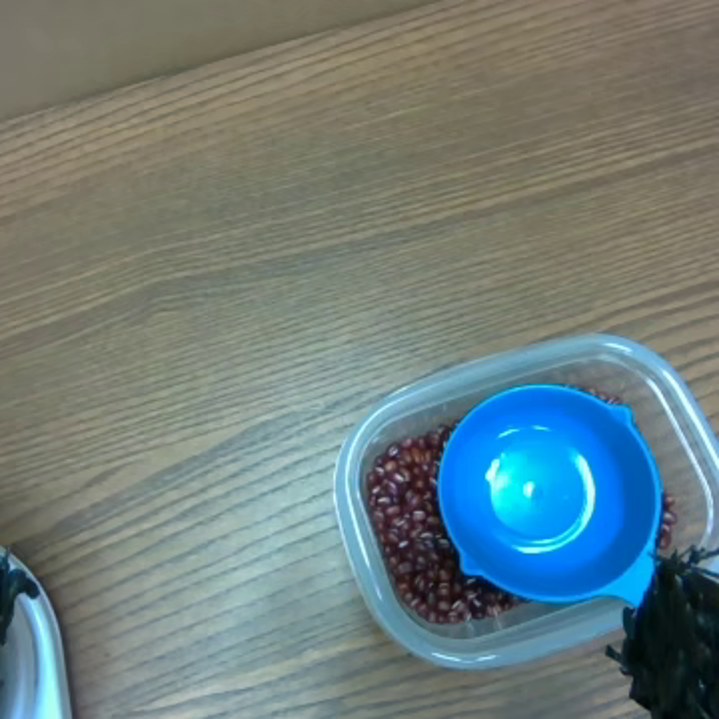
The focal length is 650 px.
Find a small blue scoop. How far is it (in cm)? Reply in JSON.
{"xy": [546, 490], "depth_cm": 29.0}
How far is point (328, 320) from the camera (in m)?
0.377
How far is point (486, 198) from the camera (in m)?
0.400
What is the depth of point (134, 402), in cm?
36.6
